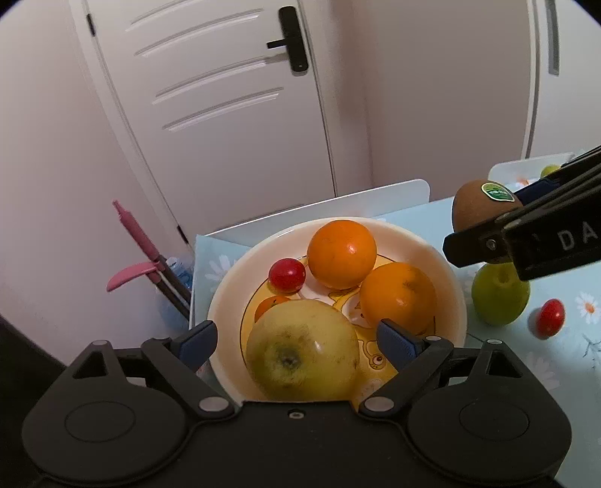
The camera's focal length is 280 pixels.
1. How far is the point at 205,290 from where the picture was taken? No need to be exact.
Roughly 24 centimeters from the viewpoint.
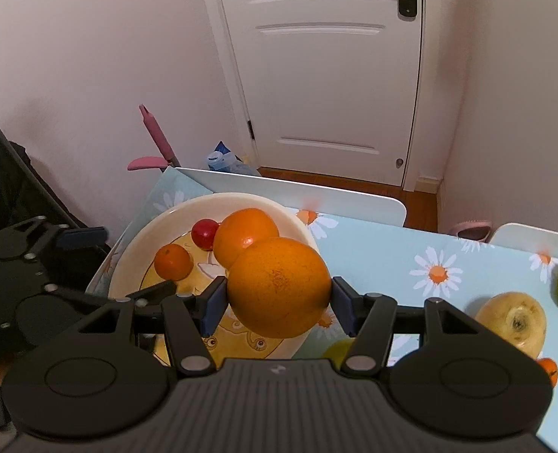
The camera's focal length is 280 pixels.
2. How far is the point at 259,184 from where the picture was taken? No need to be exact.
Roughly 30 centimeters from the viewpoint.
